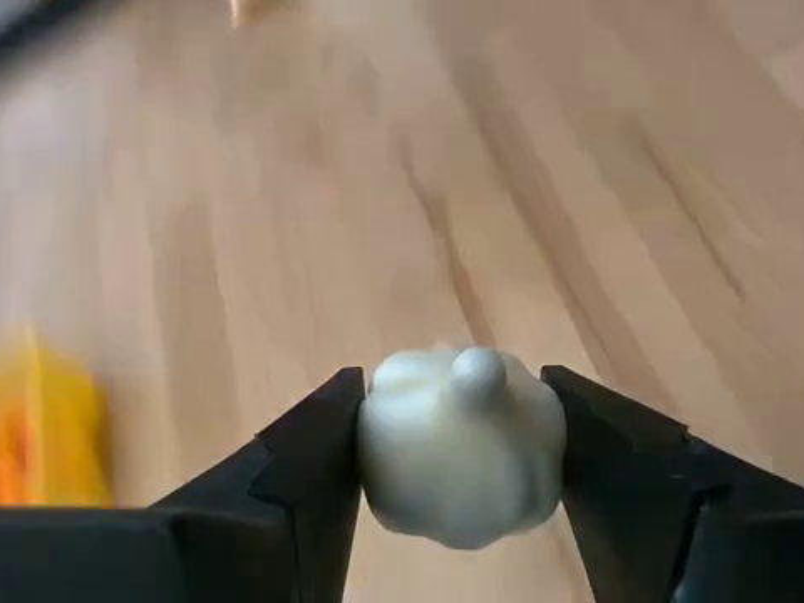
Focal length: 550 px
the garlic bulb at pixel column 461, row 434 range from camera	3.3 in.
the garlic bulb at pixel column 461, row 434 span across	1.3 in.
